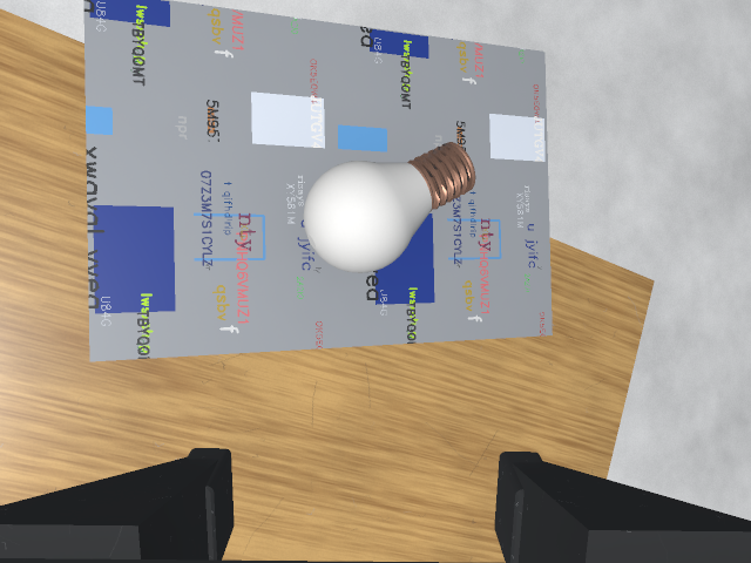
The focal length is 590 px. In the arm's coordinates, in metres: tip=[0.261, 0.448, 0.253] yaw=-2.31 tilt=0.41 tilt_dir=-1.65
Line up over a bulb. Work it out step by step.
Bulb: at (380, 205)
Where the gripper would land: (254, 380)
Offset right in the image ~ 0.039 m
Offset up in the image ~ 0.079 m
Image right, in the arm's axes = (cos(yaw), sin(yaw)) = (cos(-2.31), sin(-2.31)) = (-0.674, -0.739)
Image up, in the arm's axes = (-sin(yaw), cos(yaw)) = (0.739, -0.674)
Move = offset right * image right + offset up * image up = 0.039 * (-0.674, -0.739) + 0.079 * (0.739, -0.674) = (0.032, -0.082) m
Goal = tip + move = (0.261, 0.448) + (0.032, -0.082) = (0.293, 0.366) m
Length of the move = sqrt(0.032**2 + (-0.082)**2) = 0.088 m
Lined up to begin with (within 0.02 m)? 0.088 >= 0.02, so no
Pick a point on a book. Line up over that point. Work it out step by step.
Book: at (248, 157)
Where the gripper would land: (254, 380)
Offset right in the image ~ -0.008 m
Offset up in the image ~ 0.105 m
Image right, in the arm's axes = (cos(yaw), sin(yaw)) = (cos(-2.31), sin(-2.31)) = (-0.674, -0.739)
Image up, in the arm's axes = (-sin(yaw), cos(yaw)) = (0.739, -0.674)
Move = offset right * image right + offset up * image up = -0.008 * (-0.674, -0.739) + 0.105 * (0.739, -0.674) = (0.083, -0.065) m
Goal = tip + move = (0.261, 0.448) + (0.083, -0.065) = (0.344, 0.383) m
Length of the move = sqrt(0.083**2 + (-0.065)**2) = 0.105 m
Lined up to begin with (within 0.02 m)? 0.105 >= 0.02, so no
